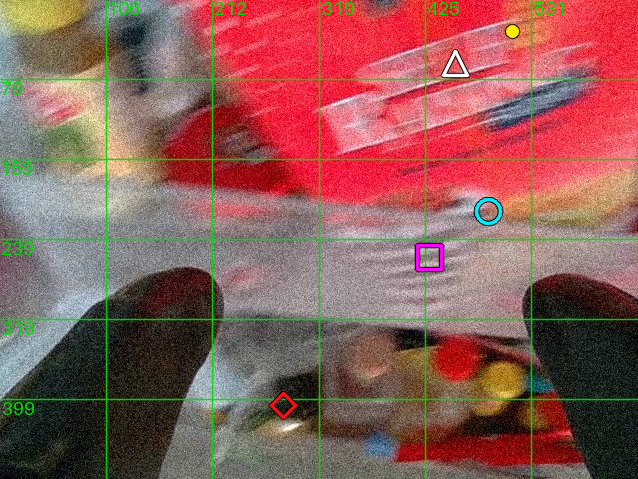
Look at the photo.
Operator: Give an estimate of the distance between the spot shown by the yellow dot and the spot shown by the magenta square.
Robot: 90 millimeters
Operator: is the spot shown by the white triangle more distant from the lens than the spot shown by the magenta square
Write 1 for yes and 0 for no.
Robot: 0
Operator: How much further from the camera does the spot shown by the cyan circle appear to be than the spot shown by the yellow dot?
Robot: 51 millimeters
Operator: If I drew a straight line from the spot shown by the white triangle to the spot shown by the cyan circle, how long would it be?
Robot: 66 millimeters
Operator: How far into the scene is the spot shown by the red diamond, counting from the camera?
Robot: 492 millimeters
